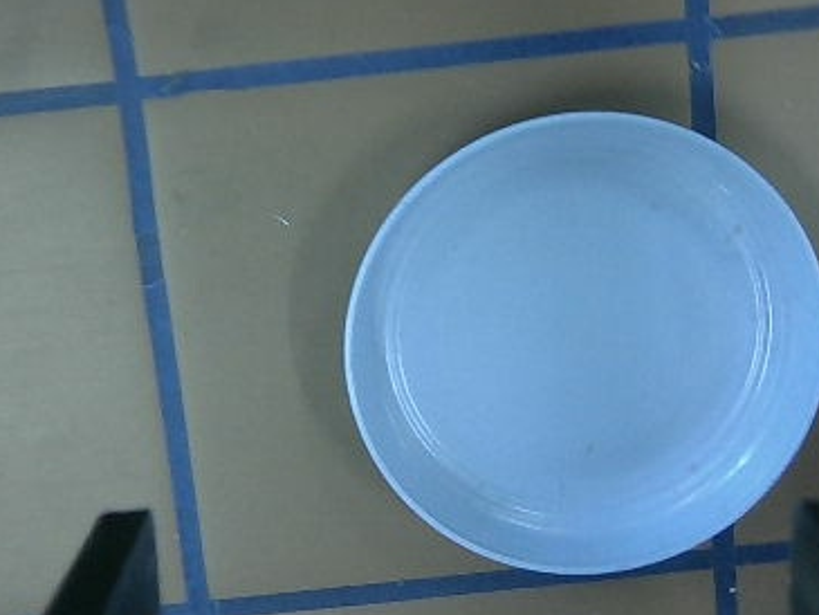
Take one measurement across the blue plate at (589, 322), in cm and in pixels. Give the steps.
Actual size ≈ 19.9 cm
Opposite edges: (587, 113), (587, 573)
Size in the image = 573 - 113 = 460 px
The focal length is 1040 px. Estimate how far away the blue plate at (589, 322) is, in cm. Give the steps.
Distance from the camera = focal length × actual size / size in the image = 1040 × 19.9 / 460 = 45.0 cm
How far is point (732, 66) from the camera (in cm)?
43.3
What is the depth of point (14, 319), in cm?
45.1
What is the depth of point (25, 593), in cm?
47.2
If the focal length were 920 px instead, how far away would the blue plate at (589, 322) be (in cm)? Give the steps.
Distance from the camera = focal length × actual size / size in the image = 920 × 19.9 / 460 = 39.8 cm
